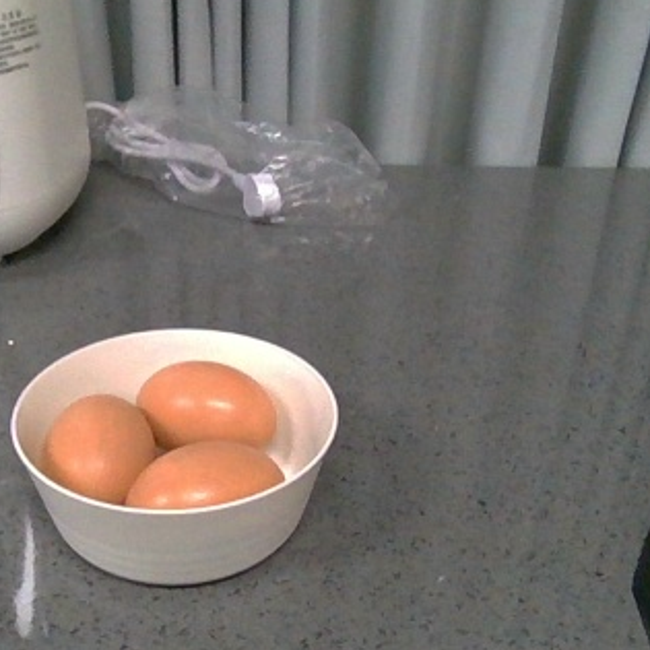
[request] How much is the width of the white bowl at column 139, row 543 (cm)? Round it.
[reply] 11
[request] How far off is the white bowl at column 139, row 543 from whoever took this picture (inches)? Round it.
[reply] 10
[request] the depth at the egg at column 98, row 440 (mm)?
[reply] 297
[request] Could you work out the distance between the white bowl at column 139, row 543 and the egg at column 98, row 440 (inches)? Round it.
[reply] 2
